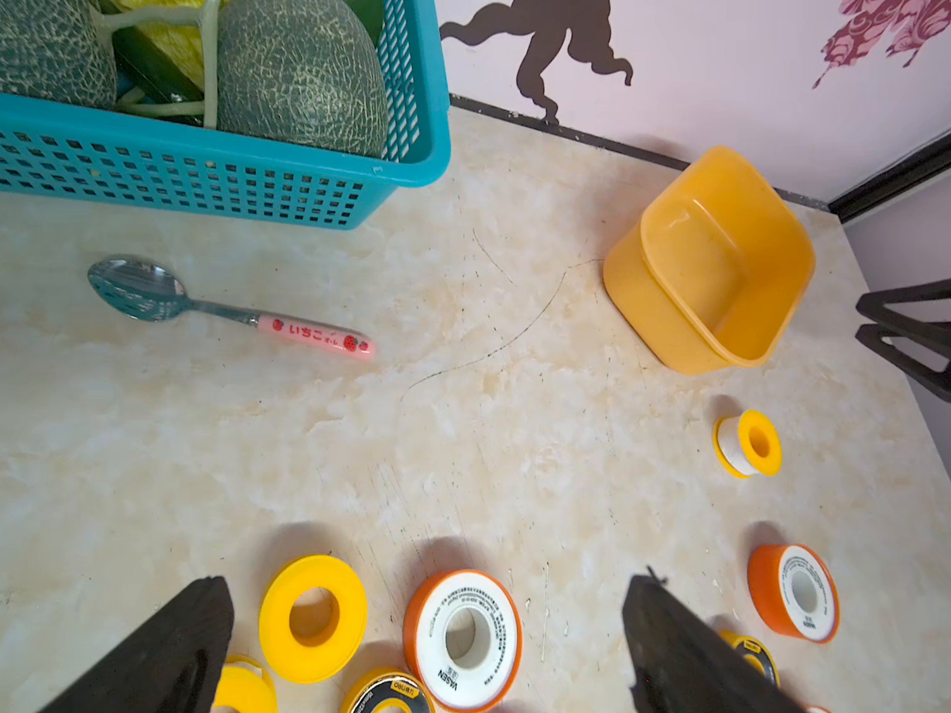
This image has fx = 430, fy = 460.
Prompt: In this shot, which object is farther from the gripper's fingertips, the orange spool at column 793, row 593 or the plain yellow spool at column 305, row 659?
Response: orange spool

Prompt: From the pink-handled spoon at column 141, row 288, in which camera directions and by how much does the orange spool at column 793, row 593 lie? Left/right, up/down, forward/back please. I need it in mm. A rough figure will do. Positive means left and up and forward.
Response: (-484, -224, 104)

